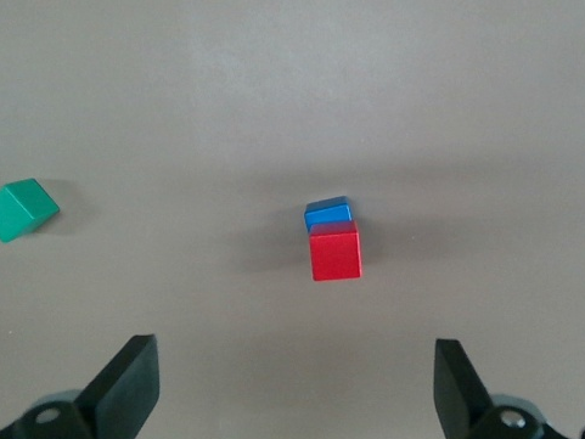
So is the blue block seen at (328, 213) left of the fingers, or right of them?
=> right
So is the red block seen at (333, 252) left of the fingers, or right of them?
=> right
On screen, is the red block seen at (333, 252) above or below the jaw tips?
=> above
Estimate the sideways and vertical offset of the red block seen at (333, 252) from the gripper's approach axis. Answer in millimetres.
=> right by 16 / down by 51
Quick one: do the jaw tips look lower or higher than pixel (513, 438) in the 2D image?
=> higher
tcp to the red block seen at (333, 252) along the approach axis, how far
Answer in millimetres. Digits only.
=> 303
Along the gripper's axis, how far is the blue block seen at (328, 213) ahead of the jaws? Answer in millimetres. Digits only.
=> 353
